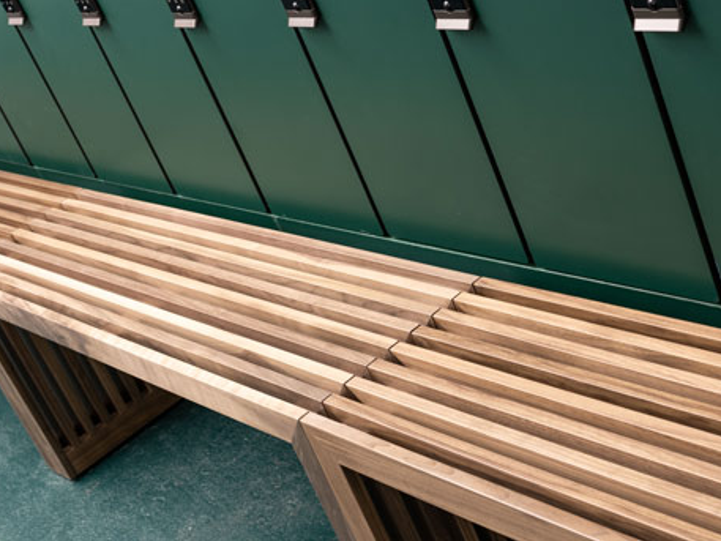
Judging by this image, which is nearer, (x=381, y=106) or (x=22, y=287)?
(x=381, y=106)

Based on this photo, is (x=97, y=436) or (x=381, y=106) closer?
(x=381, y=106)

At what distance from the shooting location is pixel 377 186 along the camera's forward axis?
9.50 ft

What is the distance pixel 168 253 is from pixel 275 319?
0.68 m

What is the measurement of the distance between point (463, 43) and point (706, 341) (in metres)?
0.74

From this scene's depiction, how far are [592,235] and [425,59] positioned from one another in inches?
19.8

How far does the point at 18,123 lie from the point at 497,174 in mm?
2508

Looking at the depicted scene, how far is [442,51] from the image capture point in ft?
7.98

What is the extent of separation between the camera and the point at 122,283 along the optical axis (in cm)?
329

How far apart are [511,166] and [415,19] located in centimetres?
35

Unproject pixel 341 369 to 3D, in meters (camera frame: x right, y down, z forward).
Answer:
(-0.04, 0.21, 2.53)

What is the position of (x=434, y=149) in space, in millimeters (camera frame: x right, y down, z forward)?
(163, -265, 2638)

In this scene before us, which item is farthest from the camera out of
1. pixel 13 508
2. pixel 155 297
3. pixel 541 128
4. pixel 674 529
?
pixel 13 508

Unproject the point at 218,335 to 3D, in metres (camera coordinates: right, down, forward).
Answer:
(-0.33, 0.15, 2.83)

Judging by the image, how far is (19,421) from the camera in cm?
437

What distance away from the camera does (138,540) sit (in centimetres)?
349

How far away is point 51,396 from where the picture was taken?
386cm

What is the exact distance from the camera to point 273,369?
2.63m

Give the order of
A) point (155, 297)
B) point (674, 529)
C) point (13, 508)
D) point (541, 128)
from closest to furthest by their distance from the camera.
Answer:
point (674, 529) → point (541, 128) → point (155, 297) → point (13, 508)

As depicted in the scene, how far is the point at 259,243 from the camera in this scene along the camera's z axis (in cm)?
325

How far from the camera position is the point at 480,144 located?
2.50m

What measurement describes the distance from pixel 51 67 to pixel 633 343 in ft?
8.10

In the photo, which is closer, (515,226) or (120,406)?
(515,226)
